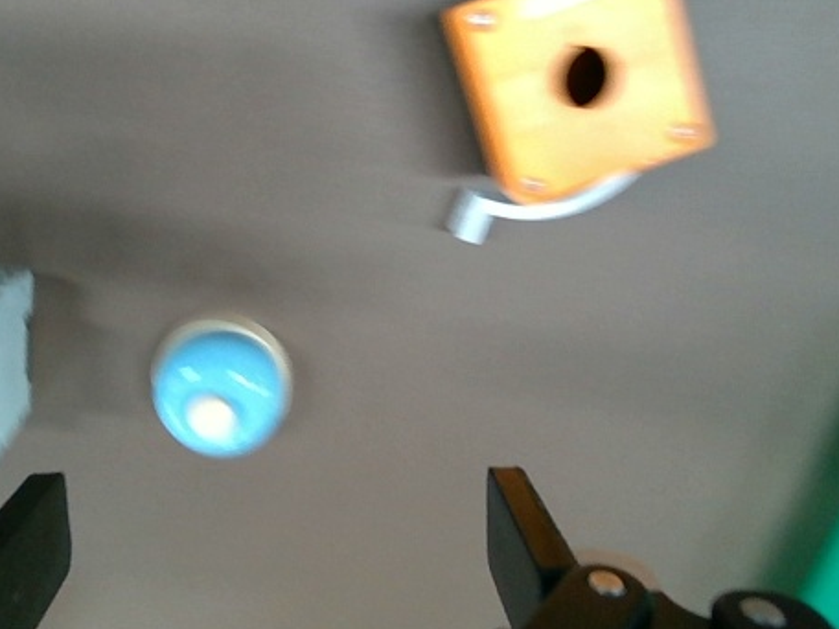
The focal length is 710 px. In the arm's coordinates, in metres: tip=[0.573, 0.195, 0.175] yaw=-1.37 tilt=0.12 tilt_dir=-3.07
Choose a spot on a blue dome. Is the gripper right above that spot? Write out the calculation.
Blue dome: pixel (221, 388)
Spot straight below the gripper: (303, 263)
Gap right in the picture ≈ -0.035 m
Gap up in the picture ≈ -0.045 m
Picture right, in the arm's axes = (cos(yaw), sin(yaw)) = (cos(-1.37), sin(-1.37)) = (0.199, -0.980)
Picture up, in the arm's axes = (-sin(yaw), cos(yaw)) = (0.980, 0.199)
Move = gap right × picture right + gap up × picture up = -0.035 × (0.199, -0.980) + (-0.045) × (0.980, 0.199) = (-0.051, 0.025) m
New position = tip + move = (0.573, 0.195) + (-0.051, 0.025) = (0.522, 0.220) m
Length of the move = √((-0.051)² + 0.025²) = 0.057 m
Lined up (within 0.02 m)? 0.057 ≥ 0.02, so no
